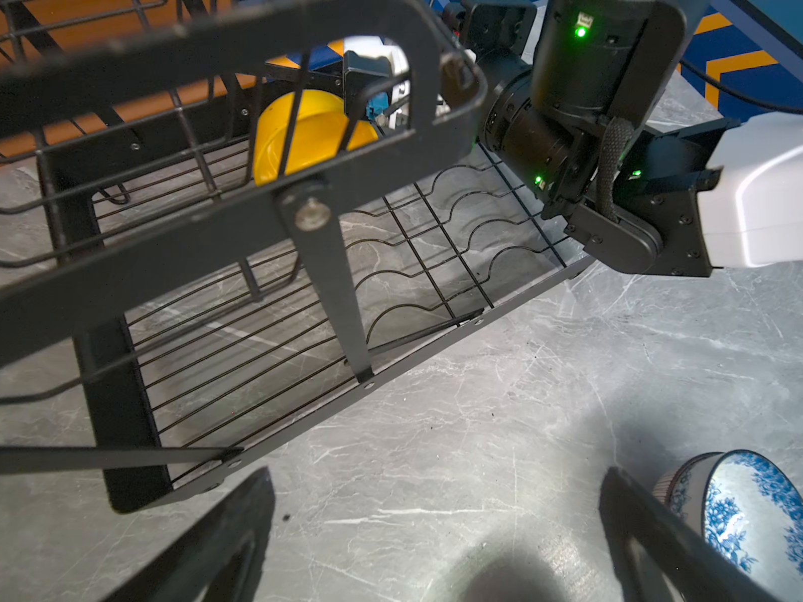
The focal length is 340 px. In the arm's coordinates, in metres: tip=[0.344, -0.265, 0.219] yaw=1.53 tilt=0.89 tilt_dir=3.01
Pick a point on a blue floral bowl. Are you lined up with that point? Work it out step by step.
Blue floral bowl: pixel (730, 494)
Going straight down, the gripper lands at: (409, 467)
Gap right in the image ≈ 0.252 m
Gap up in the image ≈ -0.020 m
Image right, in the arm's axes = (cos(yaw), sin(yaw)) = (cos(1.53), sin(1.53)) = (0.041, 0.999)
Image up, in the arm's axes = (-sin(yaw), cos(yaw)) = (-0.999, 0.041)
Move = gap right × image right + gap up × image up = 0.252 × (0.041, 0.999) + (-0.020) × (-0.999, 0.041) = (0.030, 0.251) m
Goal = tip + move = (0.344, -0.265) + (0.030, 0.251) = (0.374, -0.014) m
Distance to move = √(0.030² + 0.251²) = 0.253 m
Lined up (within 0.02 m)? 0.253 ≥ 0.02, so no
